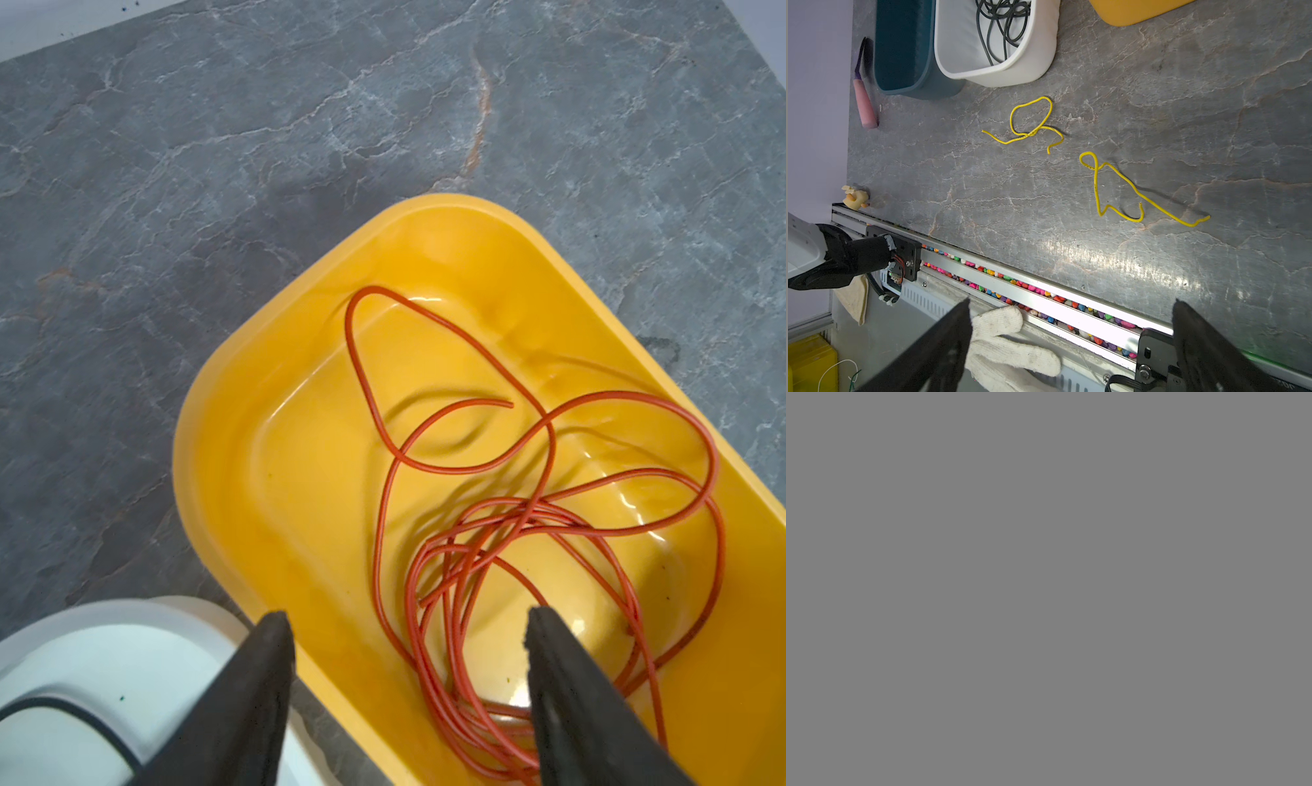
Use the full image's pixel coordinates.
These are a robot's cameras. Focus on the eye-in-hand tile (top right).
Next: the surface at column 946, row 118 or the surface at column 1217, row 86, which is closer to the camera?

The surface at column 1217, row 86.

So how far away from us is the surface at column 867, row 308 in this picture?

About 56.5 cm.

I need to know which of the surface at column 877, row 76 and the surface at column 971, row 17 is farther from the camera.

The surface at column 877, row 76.

